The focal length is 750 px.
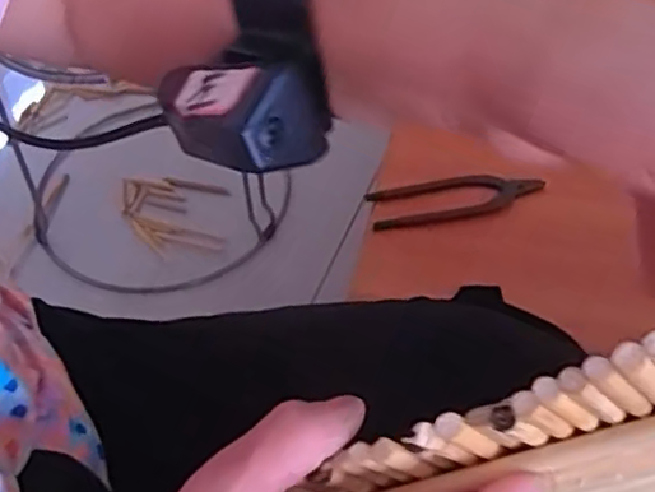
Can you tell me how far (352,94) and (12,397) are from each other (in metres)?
0.20

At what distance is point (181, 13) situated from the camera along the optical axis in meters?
0.28

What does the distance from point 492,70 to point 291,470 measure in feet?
0.44

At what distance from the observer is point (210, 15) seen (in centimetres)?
27.2

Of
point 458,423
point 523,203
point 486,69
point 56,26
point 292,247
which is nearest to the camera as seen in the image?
point 486,69

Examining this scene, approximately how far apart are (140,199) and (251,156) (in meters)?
0.81

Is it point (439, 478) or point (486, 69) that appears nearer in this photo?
point (486, 69)

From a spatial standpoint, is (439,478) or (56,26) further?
(56,26)

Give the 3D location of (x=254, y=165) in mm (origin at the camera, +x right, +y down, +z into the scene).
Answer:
(-23, -25, 231)

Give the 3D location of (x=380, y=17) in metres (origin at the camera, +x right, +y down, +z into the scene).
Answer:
(0.015, -0.069, 0.228)

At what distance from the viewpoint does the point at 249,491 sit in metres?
0.23

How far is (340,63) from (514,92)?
6.6cm

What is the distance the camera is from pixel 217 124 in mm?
236

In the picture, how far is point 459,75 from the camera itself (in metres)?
0.21

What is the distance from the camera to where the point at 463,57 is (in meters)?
0.21

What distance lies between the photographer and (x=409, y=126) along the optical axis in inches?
29.33

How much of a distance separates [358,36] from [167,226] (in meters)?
0.76

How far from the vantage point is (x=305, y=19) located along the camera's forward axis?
246 mm

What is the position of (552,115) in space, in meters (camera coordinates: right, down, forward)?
(0.055, -0.033, 0.193)

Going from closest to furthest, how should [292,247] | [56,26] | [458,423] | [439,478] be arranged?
[458,423], [439,478], [56,26], [292,247]

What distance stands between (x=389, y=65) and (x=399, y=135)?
520 millimetres

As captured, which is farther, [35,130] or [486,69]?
[35,130]

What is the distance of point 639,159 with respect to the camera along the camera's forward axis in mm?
183
